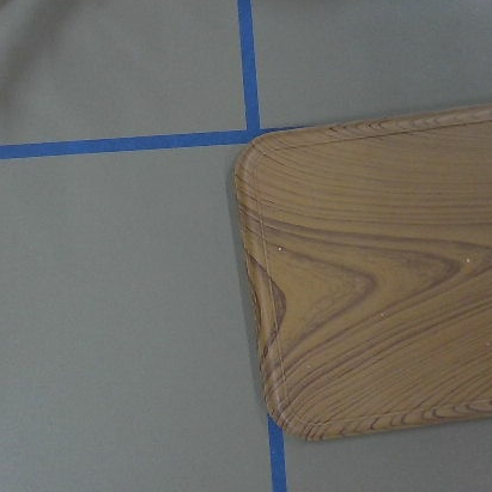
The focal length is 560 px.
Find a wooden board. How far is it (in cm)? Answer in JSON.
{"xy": [406, 277], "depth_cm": 38.8}
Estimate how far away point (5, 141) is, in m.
0.41
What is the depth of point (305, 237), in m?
0.39
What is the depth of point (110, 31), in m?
0.41
